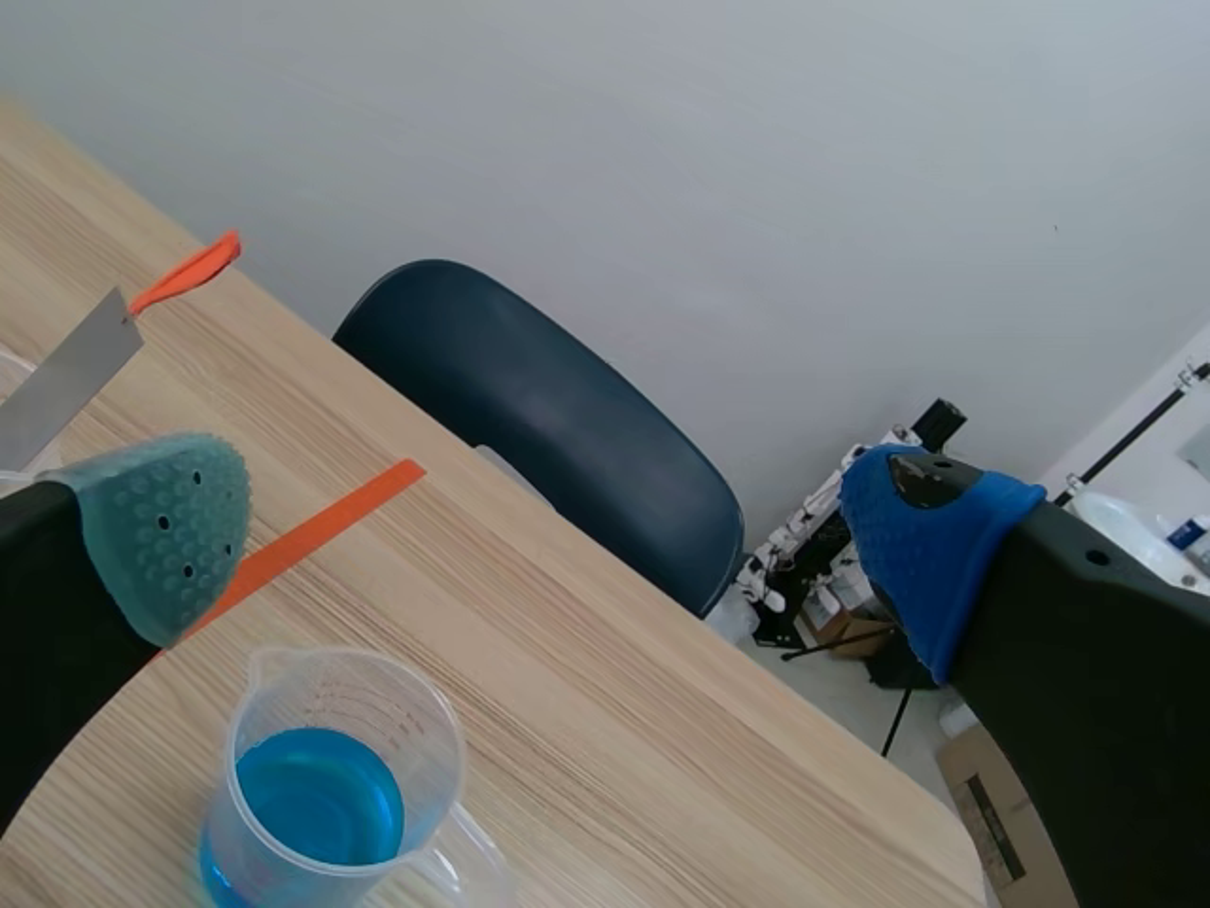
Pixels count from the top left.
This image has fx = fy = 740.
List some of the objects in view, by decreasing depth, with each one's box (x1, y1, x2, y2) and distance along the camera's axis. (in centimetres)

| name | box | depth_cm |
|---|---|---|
| cardboard box | [802, 588, 892, 658] | 207.1 |
| cardboard box | [938, 726, 1078, 908] | 173.7 |
| dark blue chair | [335, 261, 743, 617] | 70.7 |
| orange strip | [185, 460, 425, 637] | 42.5 |
| clear plastic measuring cup | [200, 649, 514, 908] | 32.7 |
| orange strip | [130, 231, 242, 316] | 31.6 |
| gray metal scraper | [0, 231, 240, 471] | 31.3 |

